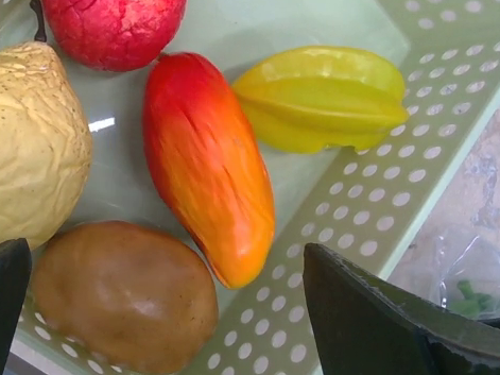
Suppose the photo fades out column by column, beginning on the left. Is the basket at (442, 5) gone before the middle of the picture?
Answer:
no
Does the basket at (442, 5) come before or after the image centre in a right-to-left scan?
Answer:
before
